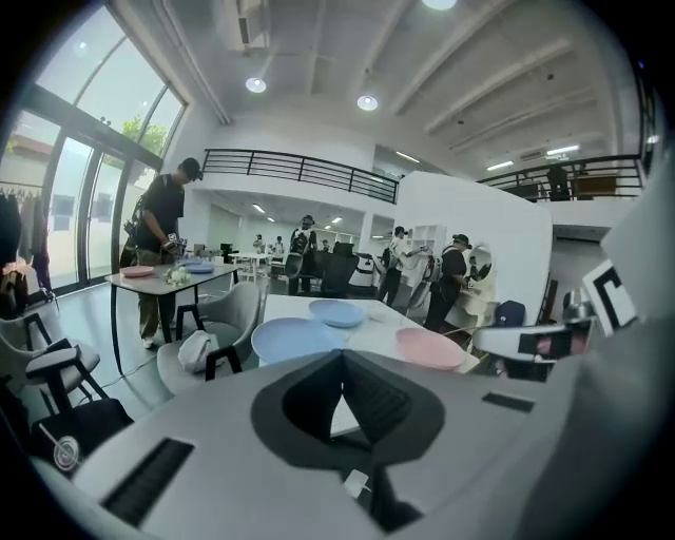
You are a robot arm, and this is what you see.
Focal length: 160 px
depth reading for the spot at pixel 478,313: 1.60 m
distance the spot at pixel 478,313 to the spot at pixel 349,126: 5.82 m
viewer distance to the spot at pixel 246,169: 3.67 m
distance from camera to the spot at pixel 349,126: 3.96 m
